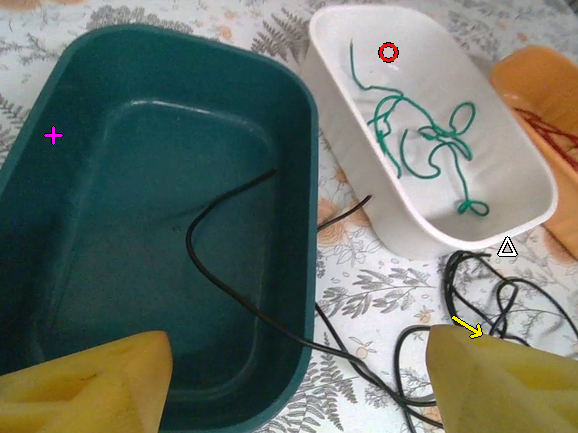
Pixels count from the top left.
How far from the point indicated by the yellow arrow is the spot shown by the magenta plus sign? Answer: Roughly 9.1 inches.
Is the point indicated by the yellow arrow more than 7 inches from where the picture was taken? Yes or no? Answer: No.
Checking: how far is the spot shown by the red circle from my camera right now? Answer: Roughly 14.8 inches.
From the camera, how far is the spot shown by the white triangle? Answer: Roughly 13.2 inches.
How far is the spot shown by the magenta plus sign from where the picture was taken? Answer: Roughly 8.1 inches.
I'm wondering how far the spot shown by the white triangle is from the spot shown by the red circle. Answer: Roughly 9.2 inches.
